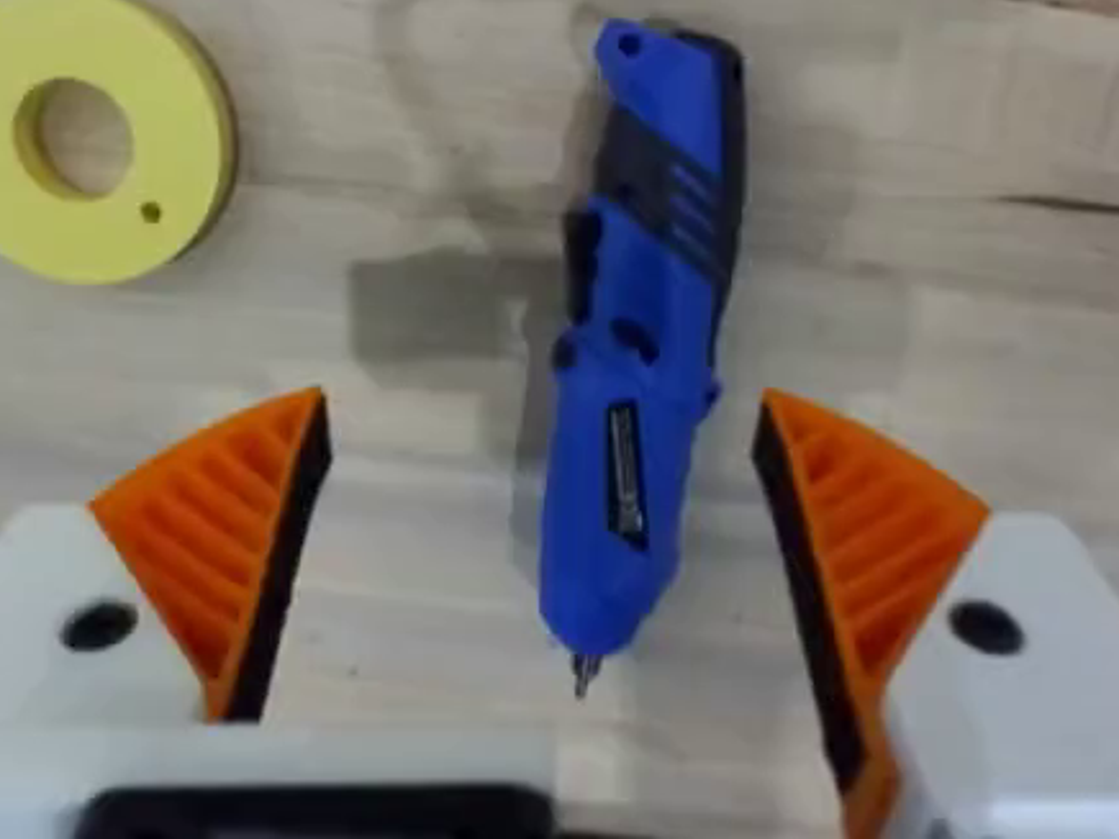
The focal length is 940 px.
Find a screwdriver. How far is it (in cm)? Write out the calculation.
Position in the image: (640, 404)
Endpoints: (555, 351), (718, 371)
Span in the image = √((718 - 555)² + (371 - 351)²) = 164 px
Physical span ≈ 5.2 cm
Depth = focal length · physical span / span in the image = 940 · 5.2 / 164 = 29.8 cm
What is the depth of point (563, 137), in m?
0.304
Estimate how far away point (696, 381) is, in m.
0.292
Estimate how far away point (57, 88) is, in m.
0.293
